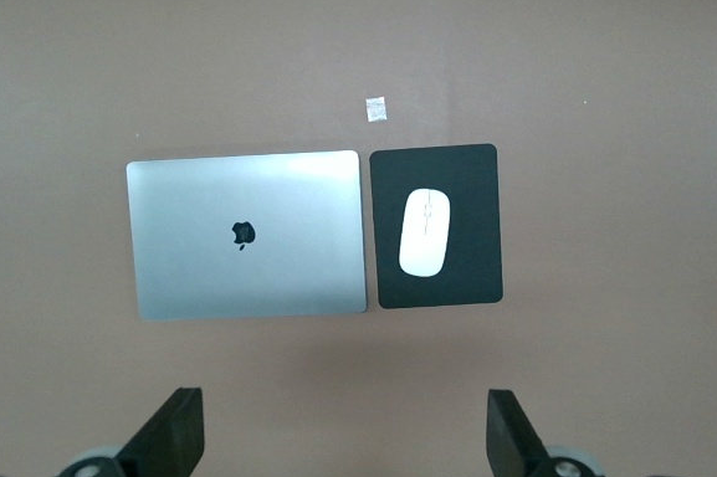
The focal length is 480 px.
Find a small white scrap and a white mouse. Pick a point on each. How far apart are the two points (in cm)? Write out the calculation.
Small white scrap: pixel (377, 107), depth ≈ 61.5 cm
White mouse: pixel (426, 214), depth ≈ 62.4 cm
Gap across the image ≈ 15.1 cm
Depth gap = 62.4 - 61.5 = 0.9 cm
Distance = √(gap across the image² + depth gap²) = √(15.1² + 0.9²) = 15.1 cm
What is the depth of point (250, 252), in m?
0.63
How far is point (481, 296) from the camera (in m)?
0.63
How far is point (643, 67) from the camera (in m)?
0.60
